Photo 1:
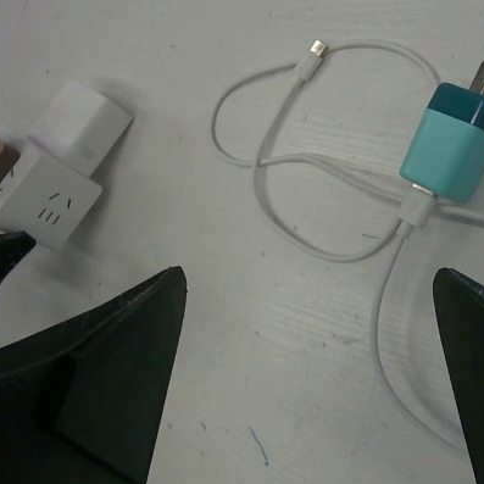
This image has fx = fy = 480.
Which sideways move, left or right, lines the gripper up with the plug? right
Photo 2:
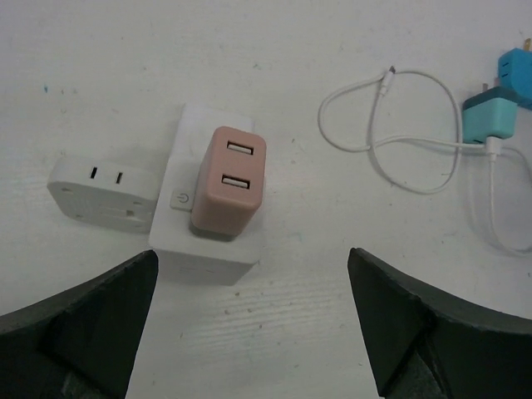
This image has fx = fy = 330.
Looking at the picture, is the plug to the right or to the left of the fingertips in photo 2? right
